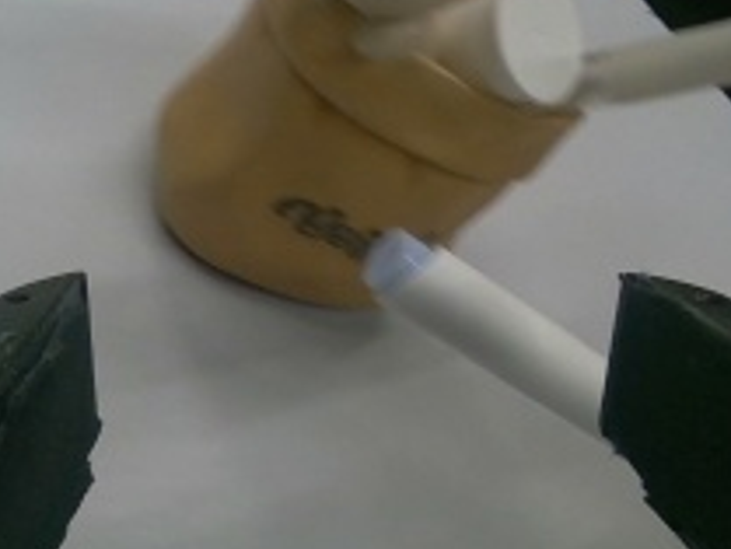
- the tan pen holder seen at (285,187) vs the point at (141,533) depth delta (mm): 26
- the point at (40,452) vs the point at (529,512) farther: point at (529,512)
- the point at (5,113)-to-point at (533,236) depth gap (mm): 109
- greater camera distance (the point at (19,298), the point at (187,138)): point at (187,138)
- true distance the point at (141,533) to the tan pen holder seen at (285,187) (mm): 80
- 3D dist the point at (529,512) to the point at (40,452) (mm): 160
